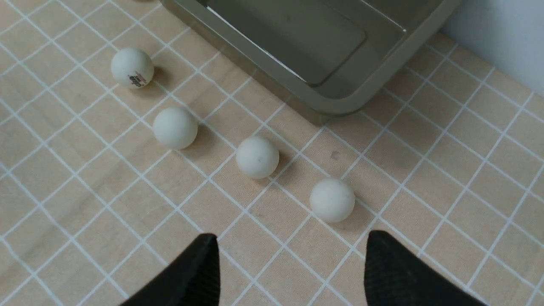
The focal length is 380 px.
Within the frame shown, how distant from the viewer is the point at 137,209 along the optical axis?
355mm

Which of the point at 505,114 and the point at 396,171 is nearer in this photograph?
the point at 396,171

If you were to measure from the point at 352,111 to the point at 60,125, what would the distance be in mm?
285

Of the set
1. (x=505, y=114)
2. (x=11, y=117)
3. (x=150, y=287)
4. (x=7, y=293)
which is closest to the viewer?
(x=150, y=287)

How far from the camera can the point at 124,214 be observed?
352 millimetres

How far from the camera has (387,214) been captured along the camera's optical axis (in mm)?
366

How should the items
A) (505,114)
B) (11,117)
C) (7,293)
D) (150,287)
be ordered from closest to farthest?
(150,287), (7,293), (11,117), (505,114)

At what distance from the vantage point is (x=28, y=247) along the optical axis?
336mm

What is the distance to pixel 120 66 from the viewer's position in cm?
37.3

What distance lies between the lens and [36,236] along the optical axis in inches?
13.41

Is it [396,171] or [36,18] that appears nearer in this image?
[396,171]

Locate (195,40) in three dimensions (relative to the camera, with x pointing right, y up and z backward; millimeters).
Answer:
(-95, 133, -431)

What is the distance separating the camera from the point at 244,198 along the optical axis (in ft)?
1.195

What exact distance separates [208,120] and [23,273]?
0.210m

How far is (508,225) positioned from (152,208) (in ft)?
1.100

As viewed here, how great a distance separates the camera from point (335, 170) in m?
0.380

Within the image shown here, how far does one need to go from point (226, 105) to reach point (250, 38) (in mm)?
89

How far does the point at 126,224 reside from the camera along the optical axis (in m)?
0.349

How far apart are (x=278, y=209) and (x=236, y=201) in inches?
1.57

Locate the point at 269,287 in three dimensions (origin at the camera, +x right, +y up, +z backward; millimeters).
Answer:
(-9, -111, -335)

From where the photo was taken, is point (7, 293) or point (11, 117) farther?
point (11, 117)

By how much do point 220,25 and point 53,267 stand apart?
251mm

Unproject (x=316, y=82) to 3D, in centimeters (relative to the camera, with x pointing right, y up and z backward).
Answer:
(3.9, 8.4, -41.7)
